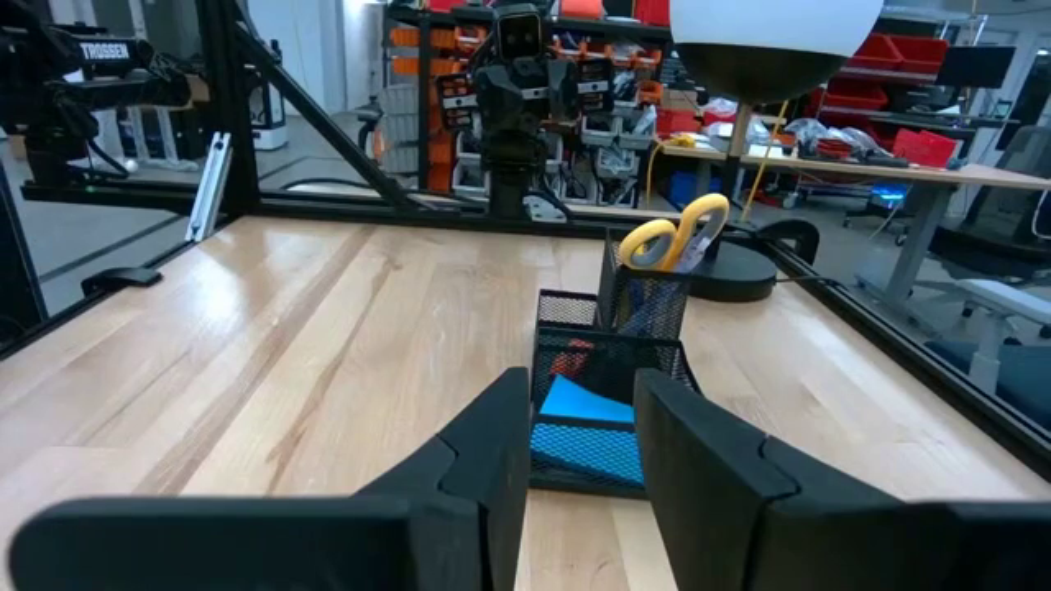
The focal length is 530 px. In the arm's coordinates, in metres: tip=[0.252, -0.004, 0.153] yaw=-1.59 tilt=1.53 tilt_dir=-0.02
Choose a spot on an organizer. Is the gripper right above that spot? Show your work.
Organizer: at (582, 442)
Going straight down, the gripper lands: below the image
Gap right in the image ≈ 0.037 m
Gap up in the image ≈ 0.181 m
Image right, in the arm's axes = (cos(yaw), sin(yaw)) = (cos(-1.59), sin(-1.59)) = (-0.019, -1.000)
Image up, in the arm's axes = (-sin(yaw), cos(yaw)) = (1.000, -0.019)
Move = gap right × image right + gap up × image up = 0.037 × (-0.019, -1.000) + 0.181 × (1.000, -0.019) = (0.180, -0.040) m
Target = tip + move = (0.252, -0.004) + (0.180, -0.040) = (0.432, -0.044) m
Distance to move = √(0.180² + (-0.040)²) = 0.184 m
Lined up (within 0.02 m)? 0.184 ≥ 0.02, so no
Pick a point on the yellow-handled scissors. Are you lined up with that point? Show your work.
Yellow-handled scissors: at (662, 247)
Going straight down, the gripper lands: below the image
Gap right in the image ≈ 0.087 m
Gap up in the image ≈ 0.259 m
Image right, in the arm's axes = (cos(yaw), sin(yaw)) = (cos(-1.59), sin(-1.59)) = (-0.019, -1.000)
Image up, in the arm's axes = (-sin(yaw), cos(yaw)) = (1.000, -0.019)
Move = gap right × image right + gap up × image up = 0.087 × (-0.019, -1.000) + 0.259 × (1.000, -0.019) = (0.257, -0.092) m
Target = tip + move = (0.252, -0.004) + (0.257, -0.092) = (0.509, -0.096) m
Distance to move = √(0.257² + (-0.092)²) = 0.273 m
Lined up (within 0.02 m)? 0.273 ≥ 0.02, so no
